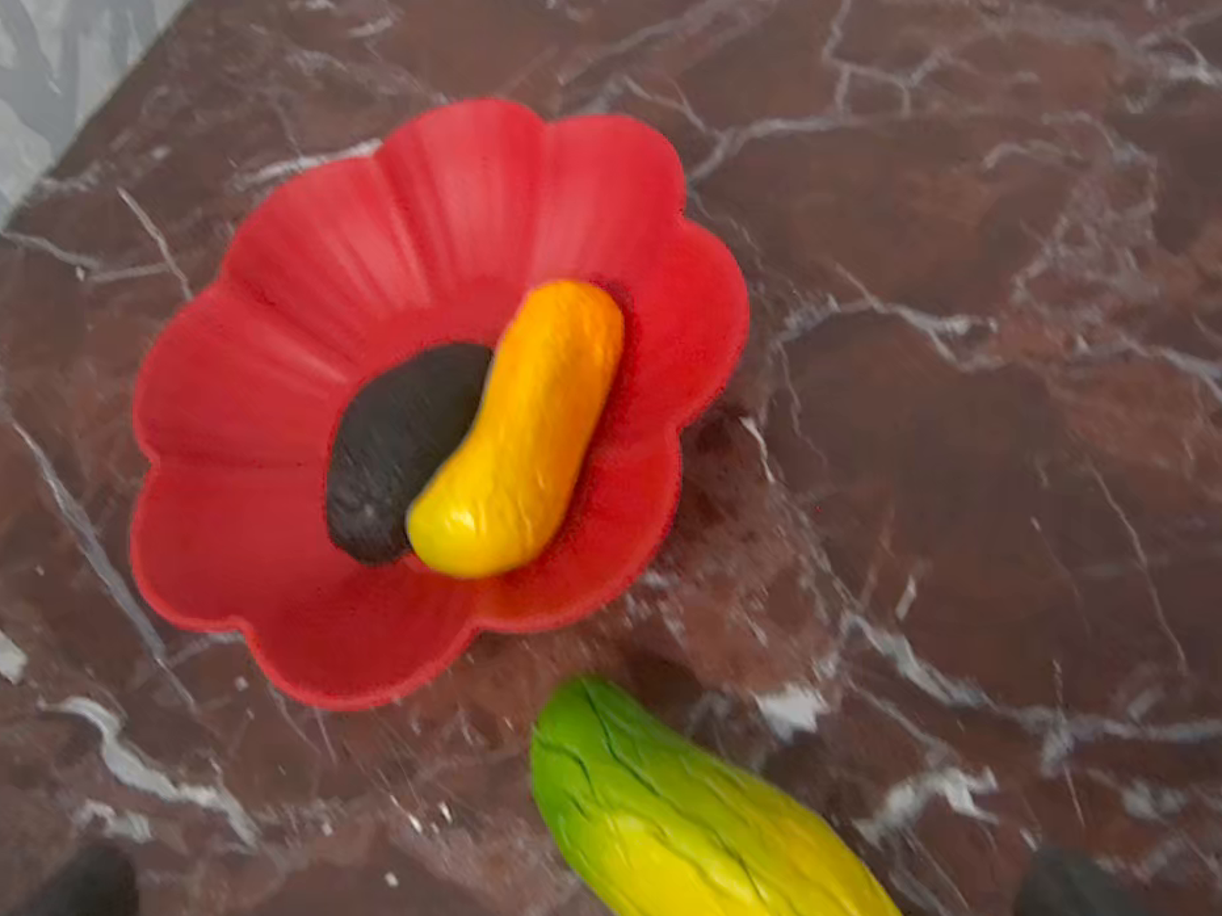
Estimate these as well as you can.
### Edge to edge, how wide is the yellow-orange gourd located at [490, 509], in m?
Somewhere near 0.042 meters.

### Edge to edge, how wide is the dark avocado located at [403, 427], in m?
Somewhere near 0.042 meters.

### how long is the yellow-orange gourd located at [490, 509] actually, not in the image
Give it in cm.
I'd put the yellow-orange gourd located at [490, 509] at 11.6 centimeters.

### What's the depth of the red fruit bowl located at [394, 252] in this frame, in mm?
It's about 424 millimeters away.

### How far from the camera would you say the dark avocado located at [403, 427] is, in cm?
It's roughly 32.8 centimeters from the lens.

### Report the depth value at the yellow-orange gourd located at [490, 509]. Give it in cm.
Roughly 30.5 centimeters from the viewpoint.

